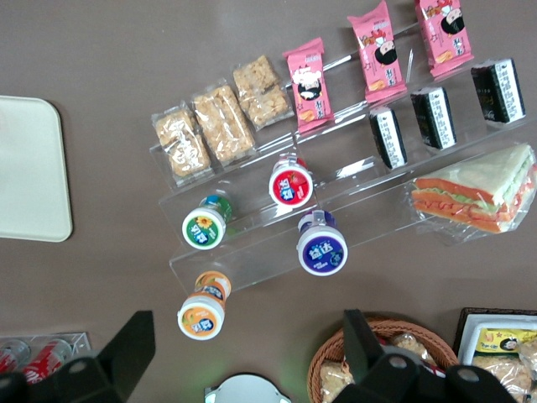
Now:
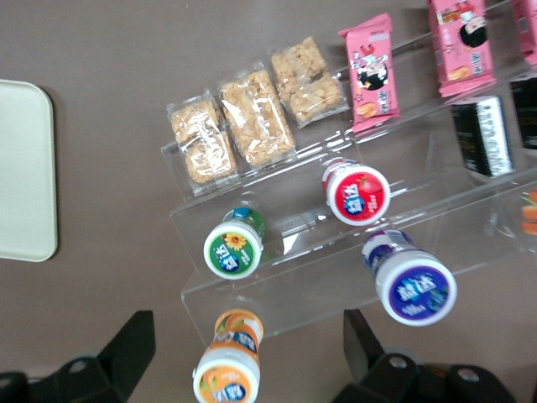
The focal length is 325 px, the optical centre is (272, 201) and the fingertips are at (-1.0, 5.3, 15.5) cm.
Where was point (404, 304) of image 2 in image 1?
[314, 262]
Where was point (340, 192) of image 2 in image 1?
[276, 185]
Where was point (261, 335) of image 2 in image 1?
[229, 288]
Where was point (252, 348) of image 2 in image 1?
[218, 296]
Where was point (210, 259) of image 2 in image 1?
[187, 235]
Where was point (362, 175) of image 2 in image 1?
[292, 172]
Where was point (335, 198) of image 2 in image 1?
[273, 189]
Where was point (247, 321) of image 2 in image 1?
[217, 279]
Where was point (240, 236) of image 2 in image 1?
[207, 219]
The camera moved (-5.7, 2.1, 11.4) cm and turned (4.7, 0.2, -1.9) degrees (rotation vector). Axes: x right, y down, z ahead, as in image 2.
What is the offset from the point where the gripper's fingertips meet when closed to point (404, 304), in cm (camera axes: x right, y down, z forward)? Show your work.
Same point in image 1: (314, 262)
Lens distortion: small
Without the rotation = (314, 262) rotated by (-4.7, -0.2, 1.9) degrees = (311, 291)
Disparity in x = 311 − 404 = -93 px
Pixels from centre = 311 − 272 = 39 px
Depth = (focal length × move right − pixels from centre × move ahead) ÷ disparity = (325 × (-5.7) − 39 × 11.4) ÷ (-93) = (-1852.5 − 444.6) ÷ (-93) = -2297.1 ÷ (-93) = 24.7 cm
Right of the camera ≈ 10.2 cm
Down from the camera ≈ 7.9 cm
Offset = (right, down, depth) − fingertips = (10.2, 7.9, 24.7) − (-1.0, 5.3, 15.5) = (11.2, 2.6, 9.2) cm
Would the fingertips close on that exact spot? no
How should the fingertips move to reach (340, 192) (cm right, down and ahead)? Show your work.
Same point in image 1: (276, 185)
Lens distortion: small
Without the rotation = (276, 185) rotated by (-4.7, -0.2, 1.9) degrees = (275, 212)
Disparity in x = 275 − 340 = -65 px
Pixels from centre = 275 − 272 = 3 px
Depth = (focal length × move right − pixels from centre × move ahead) ÷ disparity = (325 × (-5.7) − 3 × 11.4) ÷ (-65) = (-1852.5 − 34.2) ÷ (-65) = -1886.7 ÷ (-65) = 29.0 cm
Right of the camera = (x − centre x) × depth ÷ focal length = (340 − 272) × 29.0 ÷ 325 = 6.1 cm
Down from the camera = (y − centre y) × depth ÷ focal length = (192 − 201) × 29.0 ÷ 325 = -0.8 cm
Offset = (right, down, depth) − fingertips = (6.1, -0.8, 29.0) − (-1.0, 5.3, 15.5) = (7.1, -6.1, 13.5) cm
Would the fingertips close on that exact spot? no
